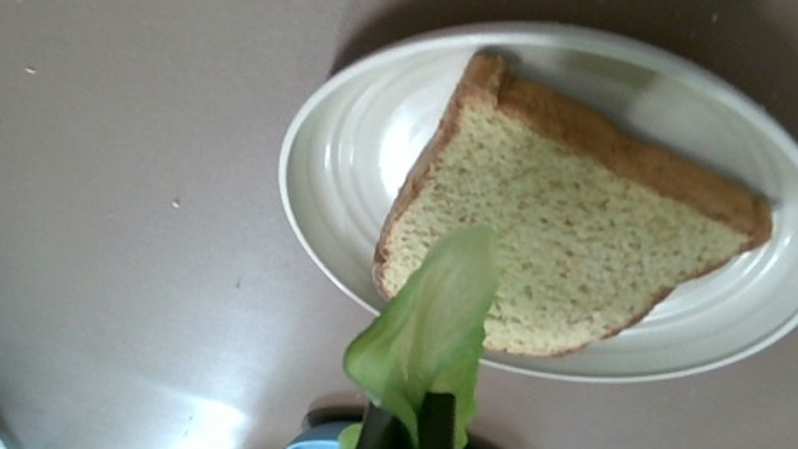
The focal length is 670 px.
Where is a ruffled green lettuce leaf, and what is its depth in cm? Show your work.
Pixel: (430, 325)
Opposite edges: (374, 322), (482, 344)
Size in the image = √((482 − 374)² + (344 − 322)²) = 110 px
Physical size ≈ 2.7 cm
Distance from the camera = focal length × physical size / size in the image = 670 × 2.7 / 110 = 16.4 cm
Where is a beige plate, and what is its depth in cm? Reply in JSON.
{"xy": [335, 161], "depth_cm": 25.4}
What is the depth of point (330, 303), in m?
0.38
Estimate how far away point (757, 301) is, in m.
0.25
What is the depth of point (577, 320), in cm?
27.9
